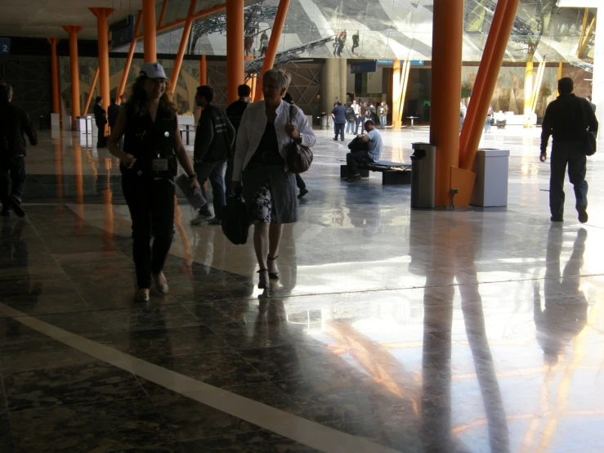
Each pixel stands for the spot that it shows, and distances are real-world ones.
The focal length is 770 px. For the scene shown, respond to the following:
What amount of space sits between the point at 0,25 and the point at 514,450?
3793 cm

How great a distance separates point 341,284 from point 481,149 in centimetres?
581

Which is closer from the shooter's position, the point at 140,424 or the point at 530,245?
the point at 140,424

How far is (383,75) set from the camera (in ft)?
187

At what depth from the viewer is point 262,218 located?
19.3 feet

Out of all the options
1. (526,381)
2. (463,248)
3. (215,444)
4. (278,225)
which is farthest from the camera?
(463,248)

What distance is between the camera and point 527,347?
4.64 metres

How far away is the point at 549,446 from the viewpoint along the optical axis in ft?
10.7

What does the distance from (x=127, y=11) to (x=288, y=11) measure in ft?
24.4

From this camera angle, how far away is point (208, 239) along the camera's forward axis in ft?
27.5

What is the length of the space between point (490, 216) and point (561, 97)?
68.6 inches

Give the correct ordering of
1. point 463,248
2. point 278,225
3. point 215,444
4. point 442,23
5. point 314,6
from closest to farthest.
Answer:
point 215,444
point 278,225
point 463,248
point 442,23
point 314,6

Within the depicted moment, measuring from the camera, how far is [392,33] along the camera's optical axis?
38031 millimetres

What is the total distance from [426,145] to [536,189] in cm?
375

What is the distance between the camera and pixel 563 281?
21.0 feet

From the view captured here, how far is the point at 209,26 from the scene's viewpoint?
32938 mm

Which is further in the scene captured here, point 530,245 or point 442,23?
point 442,23

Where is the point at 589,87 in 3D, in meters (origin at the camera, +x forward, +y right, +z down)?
(53.38, 19.92, -9.65)

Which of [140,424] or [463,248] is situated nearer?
[140,424]

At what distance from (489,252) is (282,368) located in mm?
3973

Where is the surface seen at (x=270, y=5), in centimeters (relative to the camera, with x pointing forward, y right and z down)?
(3331, -138, -955)

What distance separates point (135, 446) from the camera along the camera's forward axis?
3.23 meters

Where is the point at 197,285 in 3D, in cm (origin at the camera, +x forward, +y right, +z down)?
(614, -83, 47)
